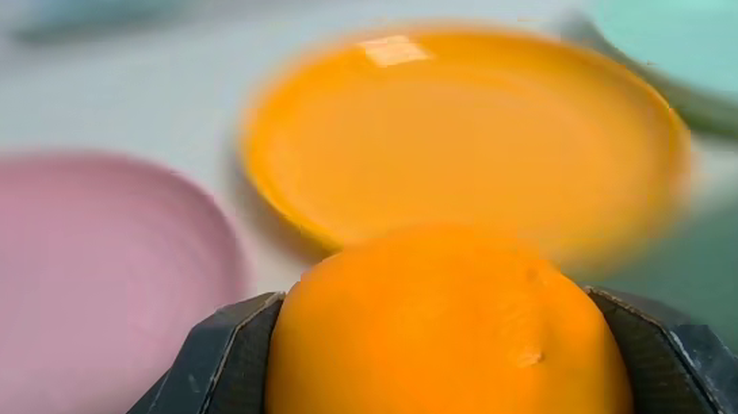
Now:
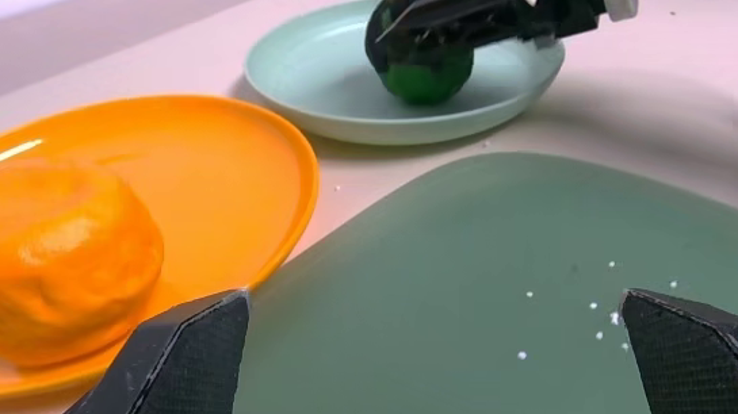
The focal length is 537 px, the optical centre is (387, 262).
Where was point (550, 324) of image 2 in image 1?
out of view
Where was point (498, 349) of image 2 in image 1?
out of view
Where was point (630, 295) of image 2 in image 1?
on the gripper
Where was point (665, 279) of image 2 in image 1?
out of view
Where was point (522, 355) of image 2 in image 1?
out of view
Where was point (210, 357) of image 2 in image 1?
on the gripper
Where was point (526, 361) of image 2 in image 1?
out of view
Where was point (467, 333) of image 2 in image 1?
out of view
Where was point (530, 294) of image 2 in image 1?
out of view
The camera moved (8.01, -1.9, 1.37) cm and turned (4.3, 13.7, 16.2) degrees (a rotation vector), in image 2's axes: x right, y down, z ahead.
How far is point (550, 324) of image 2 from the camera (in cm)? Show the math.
Match in image 1: out of view, so can't triangulate
Depth by eye ≈ 19.2 cm
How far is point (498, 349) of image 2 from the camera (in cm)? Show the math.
Match in image 1: out of view, so can't triangulate
Depth by eye ≈ 18.5 cm
